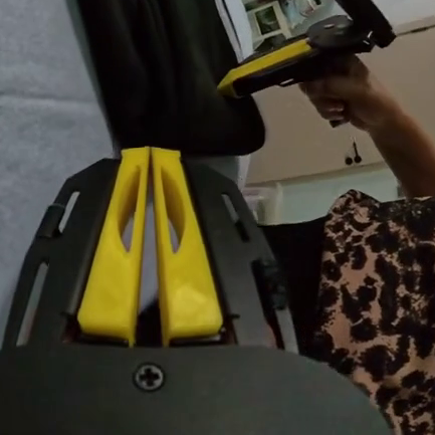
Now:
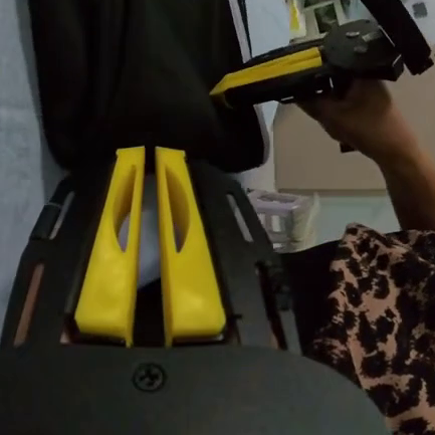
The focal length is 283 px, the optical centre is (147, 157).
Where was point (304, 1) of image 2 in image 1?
[246, 6]
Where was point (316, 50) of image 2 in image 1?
[304, 40]
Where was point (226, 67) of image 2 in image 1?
[226, 65]
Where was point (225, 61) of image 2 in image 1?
[223, 61]
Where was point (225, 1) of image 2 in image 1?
[215, 8]
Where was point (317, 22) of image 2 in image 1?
[259, 24]
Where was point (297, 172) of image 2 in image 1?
[257, 167]
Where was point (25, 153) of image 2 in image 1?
[97, 145]
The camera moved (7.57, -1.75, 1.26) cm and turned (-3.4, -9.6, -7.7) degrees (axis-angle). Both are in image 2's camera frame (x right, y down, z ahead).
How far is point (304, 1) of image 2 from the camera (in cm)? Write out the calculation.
Same point in image 1: (246, 6)
Lens distortion: too large to triangulate
Depth by eye ≈ 147.2 cm
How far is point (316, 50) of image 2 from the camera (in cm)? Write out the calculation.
Same point in image 1: (304, 40)
Lens distortion: too large to triangulate
Depth by eye ≈ 19.8 cm
